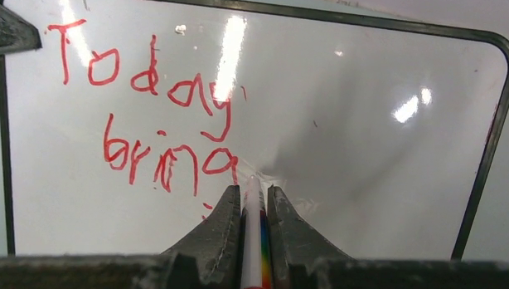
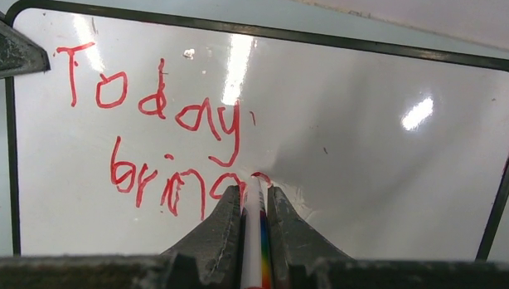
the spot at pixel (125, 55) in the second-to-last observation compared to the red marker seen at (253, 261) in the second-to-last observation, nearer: the red marker seen at (253, 261) in the second-to-last observation
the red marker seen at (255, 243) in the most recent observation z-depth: 3.8 in
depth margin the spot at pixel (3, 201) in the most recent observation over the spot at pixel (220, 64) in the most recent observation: 5.2 in
